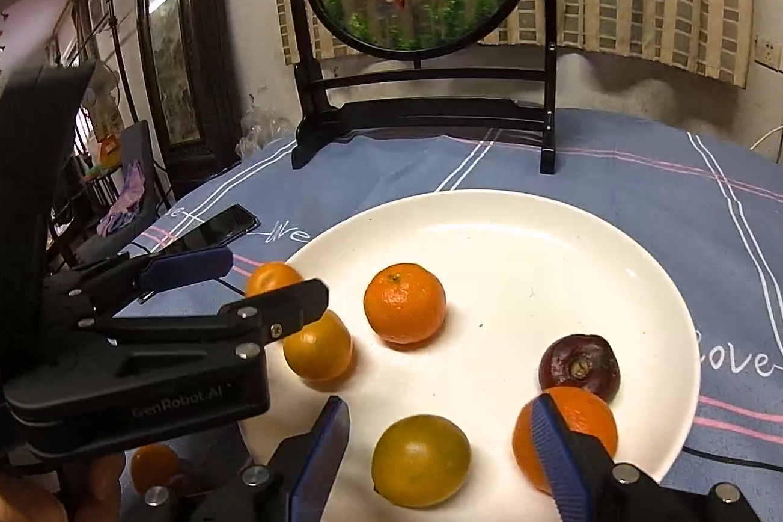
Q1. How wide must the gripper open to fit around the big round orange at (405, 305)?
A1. 4.5 centimeters

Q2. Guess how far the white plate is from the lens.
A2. 24.6 centimeters

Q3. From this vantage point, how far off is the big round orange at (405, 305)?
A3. 19.2 centimeters

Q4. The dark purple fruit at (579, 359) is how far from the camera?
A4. 16.7 centimeters

